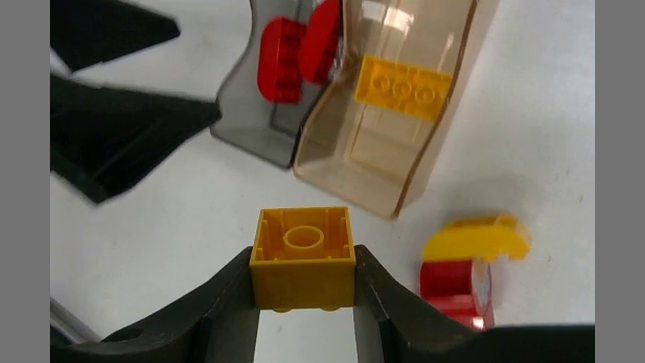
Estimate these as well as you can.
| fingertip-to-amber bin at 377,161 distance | 19 cm |
